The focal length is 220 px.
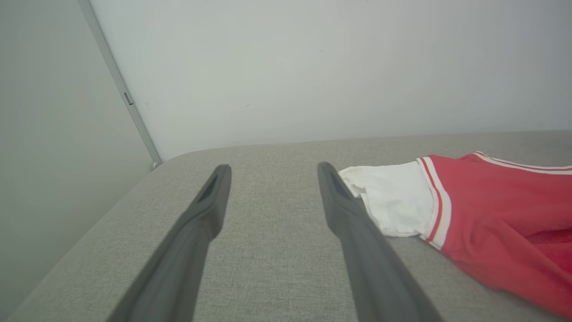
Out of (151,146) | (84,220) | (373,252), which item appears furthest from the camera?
(151,146)

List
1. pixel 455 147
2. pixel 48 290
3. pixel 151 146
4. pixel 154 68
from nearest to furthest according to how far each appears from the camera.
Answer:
pixel 48 290
pixel 455 147
pixel 154 68
pixel 151 146

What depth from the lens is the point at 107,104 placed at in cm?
56.3

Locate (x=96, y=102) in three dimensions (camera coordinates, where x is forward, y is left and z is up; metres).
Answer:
(0.536, 0.468, 0.134)

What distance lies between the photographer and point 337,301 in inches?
7.29

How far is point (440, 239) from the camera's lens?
0.670 ft

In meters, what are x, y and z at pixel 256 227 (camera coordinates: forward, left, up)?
(0.264, 0.032, -0.087)

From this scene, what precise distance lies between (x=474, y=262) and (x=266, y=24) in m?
0.56

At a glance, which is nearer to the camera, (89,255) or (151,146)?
(89,255)

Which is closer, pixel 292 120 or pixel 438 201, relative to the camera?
pixel 438 201

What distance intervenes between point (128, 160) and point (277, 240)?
23.21 inches

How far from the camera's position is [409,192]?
26.0cm

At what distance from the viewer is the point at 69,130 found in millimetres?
474

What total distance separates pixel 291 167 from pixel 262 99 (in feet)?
0.98

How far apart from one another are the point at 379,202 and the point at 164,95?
63.7cm

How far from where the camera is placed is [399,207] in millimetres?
237

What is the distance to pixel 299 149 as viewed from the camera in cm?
43.2

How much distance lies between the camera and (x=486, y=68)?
496 millimetres

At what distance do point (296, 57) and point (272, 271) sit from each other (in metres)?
0.48

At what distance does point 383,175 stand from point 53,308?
16.32 inches

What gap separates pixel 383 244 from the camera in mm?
64

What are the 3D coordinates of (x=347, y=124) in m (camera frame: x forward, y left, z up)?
(0.610, -0.179, 0.084)

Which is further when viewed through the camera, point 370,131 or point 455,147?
point 370,131
